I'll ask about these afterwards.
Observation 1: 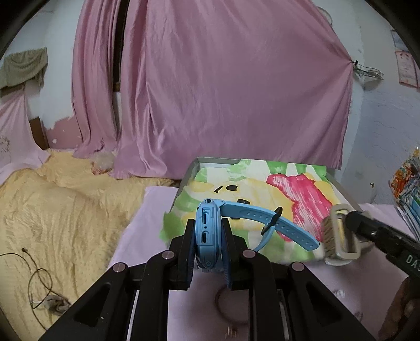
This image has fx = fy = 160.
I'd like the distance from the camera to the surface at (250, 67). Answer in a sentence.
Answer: The estimated depth of the surface at (250, 67) from the camera is 73.2 cm.
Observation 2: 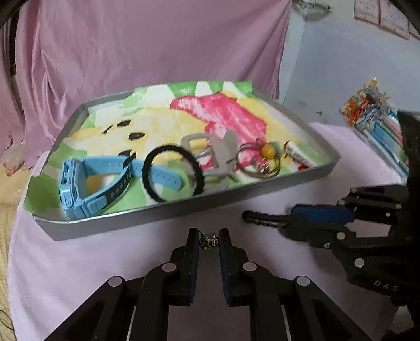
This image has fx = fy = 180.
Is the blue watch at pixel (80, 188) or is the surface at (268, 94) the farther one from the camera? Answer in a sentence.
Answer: Between the blue watch at pixel (80, 188) and the surface at (268, 94), the more distant from the lens is the surface at (268, 94).
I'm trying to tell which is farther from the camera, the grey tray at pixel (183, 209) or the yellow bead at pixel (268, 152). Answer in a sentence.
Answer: Between the grey tray at pixel (183, 209) and the yellow bead at pixel (268, 152), the greater distance from the camera belongs to the yellow bead.
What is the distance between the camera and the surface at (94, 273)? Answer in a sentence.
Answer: The camera depth at the surface at (94, 273) is 9.4 cm.
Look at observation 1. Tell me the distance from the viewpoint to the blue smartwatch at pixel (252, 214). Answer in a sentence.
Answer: The blue smartwatch at pixel (252, 214) appears at a camera distance of 13.4 cm.
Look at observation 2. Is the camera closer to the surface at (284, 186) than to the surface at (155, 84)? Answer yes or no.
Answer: yes
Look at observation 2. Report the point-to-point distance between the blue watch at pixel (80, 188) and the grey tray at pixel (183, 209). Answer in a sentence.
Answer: The actual distance between the blue watch at pixel (80, 188) and the grey tray at pixel (183, 209) is close to 8.5 cm.
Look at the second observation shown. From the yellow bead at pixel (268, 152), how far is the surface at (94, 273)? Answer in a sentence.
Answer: The Euclidean distance from the yellow bead at pixel (268, 152) to the surface at (94, 273) measures 21.5 cm.
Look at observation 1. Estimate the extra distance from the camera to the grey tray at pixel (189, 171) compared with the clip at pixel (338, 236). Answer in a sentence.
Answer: How much farther the grey tray at pixel (189, 171) is than the clip at pixel (338, 236) from the camera: 21.1 cm.
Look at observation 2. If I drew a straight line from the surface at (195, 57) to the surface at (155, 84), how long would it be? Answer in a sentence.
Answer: Measured in 3D, the distance from the surface at (195, 57) to the surface at (155, 84) is 25.6 cm.
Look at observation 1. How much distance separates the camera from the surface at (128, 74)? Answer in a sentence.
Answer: The camera is separated from the surface at (128, 74) by 72.5 cm.
